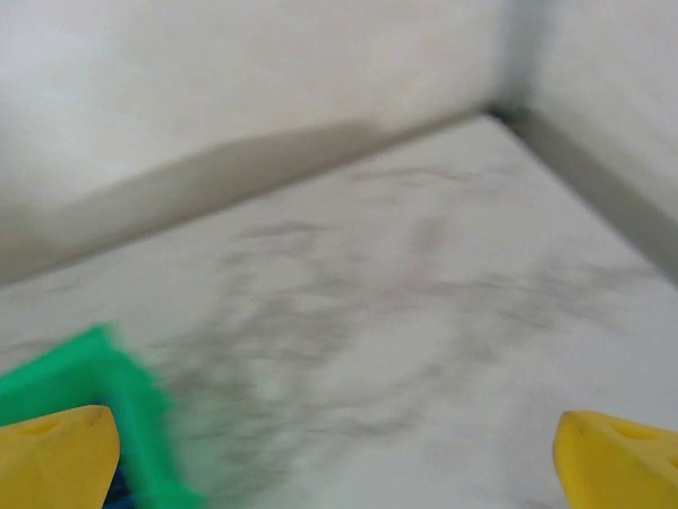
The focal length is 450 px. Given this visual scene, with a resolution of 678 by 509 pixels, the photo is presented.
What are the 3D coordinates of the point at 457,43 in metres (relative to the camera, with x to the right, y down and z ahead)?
(0.116, -0.206, 0.437)

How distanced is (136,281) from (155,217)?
0.263 ft

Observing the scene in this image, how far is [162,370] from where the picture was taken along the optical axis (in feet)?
1.128

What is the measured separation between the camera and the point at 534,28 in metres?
0.428

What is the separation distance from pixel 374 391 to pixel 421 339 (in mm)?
54

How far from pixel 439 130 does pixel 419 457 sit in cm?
34.3

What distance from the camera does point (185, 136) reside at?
1.317ft

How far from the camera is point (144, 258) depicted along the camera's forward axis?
0.420 metres

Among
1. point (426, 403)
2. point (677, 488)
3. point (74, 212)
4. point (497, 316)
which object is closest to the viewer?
point (677, 488)

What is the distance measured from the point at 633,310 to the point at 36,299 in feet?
1.652

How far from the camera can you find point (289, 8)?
0.354m

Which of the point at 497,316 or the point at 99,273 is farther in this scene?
the point at 99,273

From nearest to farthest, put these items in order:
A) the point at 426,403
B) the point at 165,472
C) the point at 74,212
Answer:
the point at 165,472, the point at 426,403, the point at 74,212

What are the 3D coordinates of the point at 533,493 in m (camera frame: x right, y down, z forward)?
(0.116, 0.143, 0.262)

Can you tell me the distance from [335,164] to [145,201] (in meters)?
0.199

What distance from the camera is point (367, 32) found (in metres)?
0.394

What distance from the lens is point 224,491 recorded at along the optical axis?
11.16 inches

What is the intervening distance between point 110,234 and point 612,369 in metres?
0.456

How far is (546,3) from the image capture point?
40.9 cm

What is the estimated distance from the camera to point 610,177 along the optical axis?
0.411 meters

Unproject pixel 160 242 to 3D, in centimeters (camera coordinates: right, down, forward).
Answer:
(-17.4, -1.1, 43.1)

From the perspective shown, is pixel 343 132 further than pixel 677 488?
Yes

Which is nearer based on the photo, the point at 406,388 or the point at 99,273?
the point at 406,388
